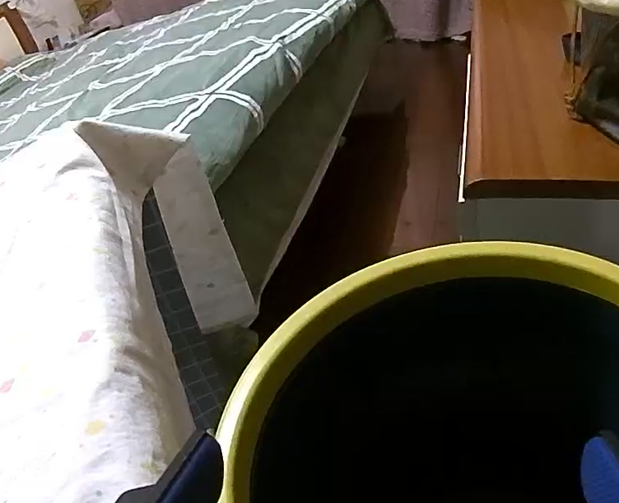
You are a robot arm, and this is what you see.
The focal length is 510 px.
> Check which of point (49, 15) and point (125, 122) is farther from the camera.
Point (49, 15)
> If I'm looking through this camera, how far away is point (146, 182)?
About 45.2 cm
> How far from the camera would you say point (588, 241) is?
About 51.2 cm
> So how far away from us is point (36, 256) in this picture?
About 28.2 cm
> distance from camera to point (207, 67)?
About 113.0 cm
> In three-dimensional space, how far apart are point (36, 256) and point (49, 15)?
About 339.8 cm
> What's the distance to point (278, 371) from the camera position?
About 23.5 cm
